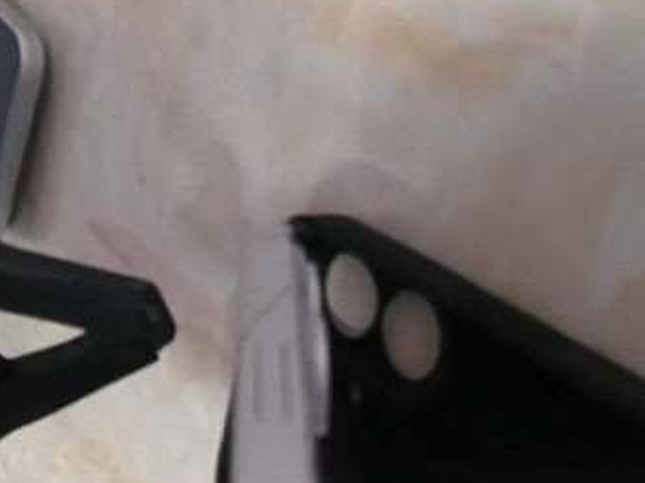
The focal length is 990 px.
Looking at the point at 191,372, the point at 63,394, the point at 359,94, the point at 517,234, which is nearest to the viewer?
the point at 517,234

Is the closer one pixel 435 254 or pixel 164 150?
pixel 435 254

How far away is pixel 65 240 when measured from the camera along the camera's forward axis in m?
0.280

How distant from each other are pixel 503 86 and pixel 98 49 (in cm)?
13.7

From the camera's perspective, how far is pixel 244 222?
218 millimetres

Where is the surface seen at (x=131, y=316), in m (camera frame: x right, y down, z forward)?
(-0.038, 0.015, 0.194)

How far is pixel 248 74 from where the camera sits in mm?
216

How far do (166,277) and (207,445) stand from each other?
42 millimetres

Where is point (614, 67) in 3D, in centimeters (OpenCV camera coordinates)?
(4.5, -2.7, 14.9)

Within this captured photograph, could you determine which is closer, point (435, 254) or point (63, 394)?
point (435, 254)

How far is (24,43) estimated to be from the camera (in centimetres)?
27.5

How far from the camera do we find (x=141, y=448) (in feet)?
0.835

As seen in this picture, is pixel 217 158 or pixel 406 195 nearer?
pixel 406 195

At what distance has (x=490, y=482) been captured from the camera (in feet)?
0.533

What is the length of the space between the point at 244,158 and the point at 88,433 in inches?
4.16

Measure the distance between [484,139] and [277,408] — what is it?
0.279 ft

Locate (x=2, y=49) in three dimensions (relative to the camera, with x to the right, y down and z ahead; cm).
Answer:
(-9.5, -5.8, 28.5)

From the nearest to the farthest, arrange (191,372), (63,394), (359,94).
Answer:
(359,94)
(63,394)
(191,372)

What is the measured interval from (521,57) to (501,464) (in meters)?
0.067

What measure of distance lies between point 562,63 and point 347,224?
2.00 inches

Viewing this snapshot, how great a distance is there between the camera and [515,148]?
0.537ft

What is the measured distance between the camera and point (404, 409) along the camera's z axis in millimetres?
179

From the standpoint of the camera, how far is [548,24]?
158 millimetres
